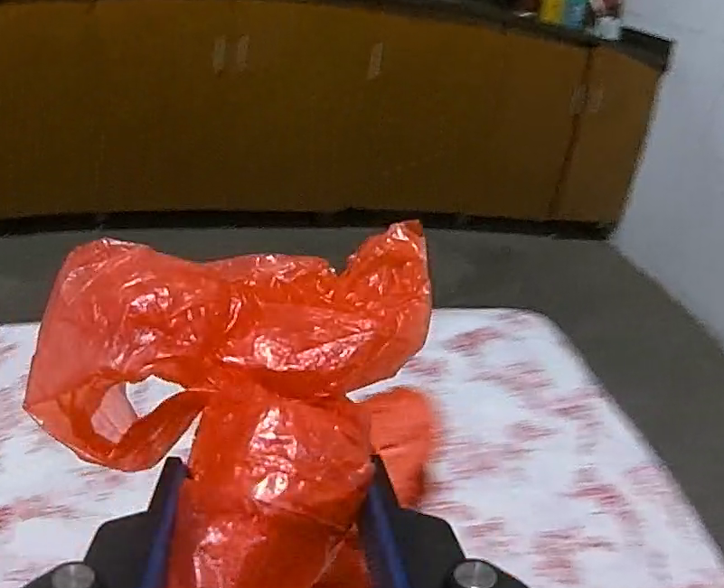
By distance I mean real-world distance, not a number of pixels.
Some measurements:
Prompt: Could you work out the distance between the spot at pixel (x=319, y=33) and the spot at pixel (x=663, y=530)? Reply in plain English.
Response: The distance from the spot at pixel (x=319, y=33) to the spot at pixel (x=663, y=530) is 1.429 m.

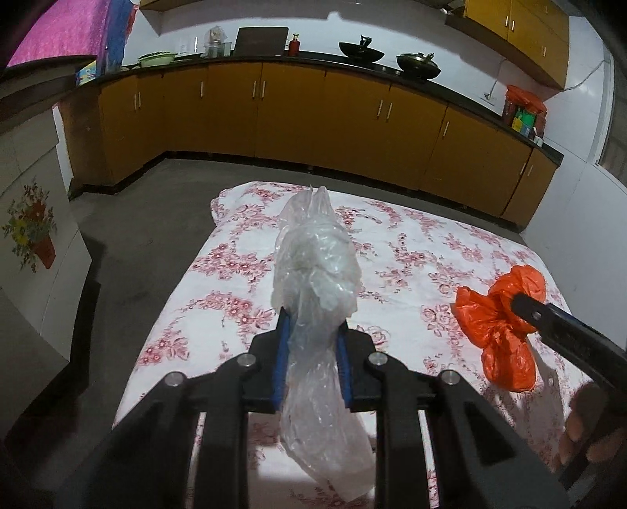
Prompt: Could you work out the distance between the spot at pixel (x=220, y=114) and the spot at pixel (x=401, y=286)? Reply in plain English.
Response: The distance from the spot at pixel (x=220, y=114) to the spot at pixel (x=401, y=286) is 1.574 m.

